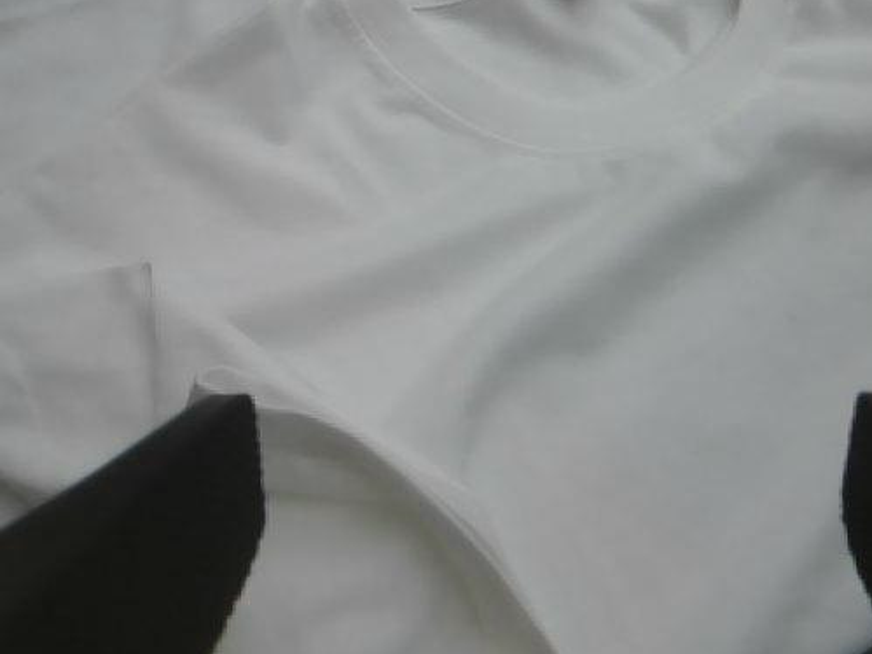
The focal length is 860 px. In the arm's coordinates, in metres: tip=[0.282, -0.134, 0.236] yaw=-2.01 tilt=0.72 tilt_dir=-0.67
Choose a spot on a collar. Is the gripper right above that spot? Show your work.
Collar: pixel (577, 112)
Going straight down, the gripper lands at: (461, 497)
Offset right in the image ≈ 0.043 m
Offset up in the image ≈ 0.135 m
Image right, in the arm's axes = (cos(yaw), sin(yaw)) = (cos(-2.01), sin(-2.01)) = (-0.425, -0.905)
Image up, in the arm's axes = (-sin(yaw), cos(yaw)) = (0.905, -0.425)
Move = offset right × image right + offset up × image up = 0.043 × (-0.425, -0.905) + 0.135 × (0.905, -0.425) = (0.104, -0.096) m
Goal = tip + move = (0.282, -0.134) + (0.104, -0.096) = (0.386, -0.230) m
Distance to move = √(0.104² + (-0.096)²) = 0.142 m
Lined up (within 0.02 m)? 0.142 ≥ 0.02, so no
